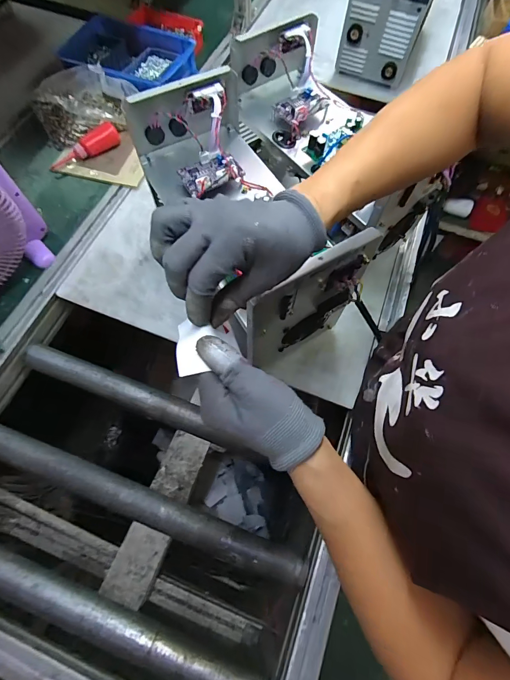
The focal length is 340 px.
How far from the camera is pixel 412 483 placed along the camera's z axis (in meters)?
0.213

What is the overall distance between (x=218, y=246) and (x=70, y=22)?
4.544 ft

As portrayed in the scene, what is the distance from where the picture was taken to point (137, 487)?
560mm

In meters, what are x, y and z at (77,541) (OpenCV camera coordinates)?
(-0.375, 0.425, 0.755)

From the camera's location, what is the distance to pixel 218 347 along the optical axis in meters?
0.255

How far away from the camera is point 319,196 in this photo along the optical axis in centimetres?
26.1

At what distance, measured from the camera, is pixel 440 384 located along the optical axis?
202 millimetres

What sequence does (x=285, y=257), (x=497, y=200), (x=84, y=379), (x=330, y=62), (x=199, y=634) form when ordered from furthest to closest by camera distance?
(x=497, y=200), (x=330, y=62), (x=199, y=634), (x=84, y=379), (x=285, y=257)

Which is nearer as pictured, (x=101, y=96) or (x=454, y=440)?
(x=454, y=440)

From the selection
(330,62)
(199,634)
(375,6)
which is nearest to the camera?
(199,634)

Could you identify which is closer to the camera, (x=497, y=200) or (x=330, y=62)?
(x=330, y=62)

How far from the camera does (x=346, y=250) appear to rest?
1.218 feet

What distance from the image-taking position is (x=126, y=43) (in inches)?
35.03

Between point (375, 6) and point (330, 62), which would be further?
point (330, 62)

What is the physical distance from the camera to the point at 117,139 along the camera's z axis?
0.771 metres

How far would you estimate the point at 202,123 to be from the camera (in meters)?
0.521

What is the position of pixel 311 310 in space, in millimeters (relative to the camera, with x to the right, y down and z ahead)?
(81, -44, 480)

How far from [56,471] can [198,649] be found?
441 millimetres

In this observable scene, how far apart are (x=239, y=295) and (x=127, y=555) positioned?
660mm

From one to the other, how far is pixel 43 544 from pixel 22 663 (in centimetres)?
30.6

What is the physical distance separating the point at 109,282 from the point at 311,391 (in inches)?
17.50

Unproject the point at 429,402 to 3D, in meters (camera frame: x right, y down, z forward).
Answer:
(0.107, 0.038, 0.207)

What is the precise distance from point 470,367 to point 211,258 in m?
0.172
